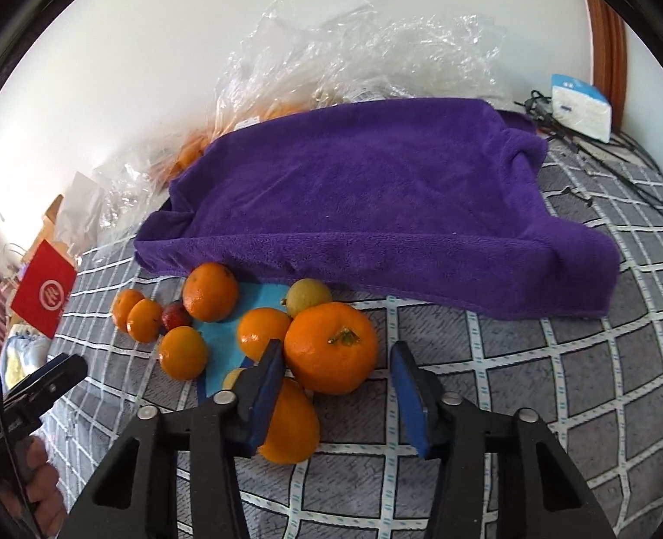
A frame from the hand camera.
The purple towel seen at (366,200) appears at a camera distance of 19 centimeters.
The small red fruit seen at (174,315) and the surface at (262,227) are 10 centimeters apart.
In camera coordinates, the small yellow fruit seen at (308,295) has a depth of 13 centimeters.
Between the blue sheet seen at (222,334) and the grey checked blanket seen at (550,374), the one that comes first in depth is the grey checked blanket.
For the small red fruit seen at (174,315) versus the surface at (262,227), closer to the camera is the small red fruit seen at (174,315).
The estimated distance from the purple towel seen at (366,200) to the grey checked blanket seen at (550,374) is 16 centimeters.
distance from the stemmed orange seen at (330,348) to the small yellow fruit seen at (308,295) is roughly 4 centimeters
